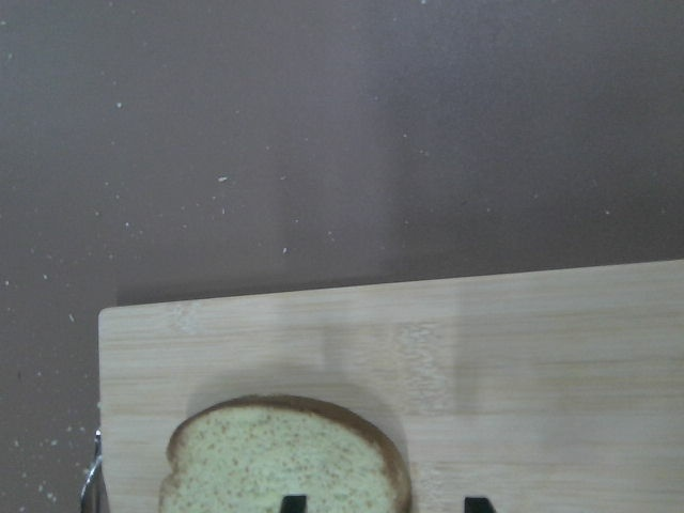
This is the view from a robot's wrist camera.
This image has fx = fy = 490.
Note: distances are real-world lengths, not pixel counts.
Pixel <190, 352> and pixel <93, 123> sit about 5.8 inches from each other.
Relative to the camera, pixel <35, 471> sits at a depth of 10.8 inches.
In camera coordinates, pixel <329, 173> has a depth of 9.4 inches.
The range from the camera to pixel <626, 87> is 8.1 inches.
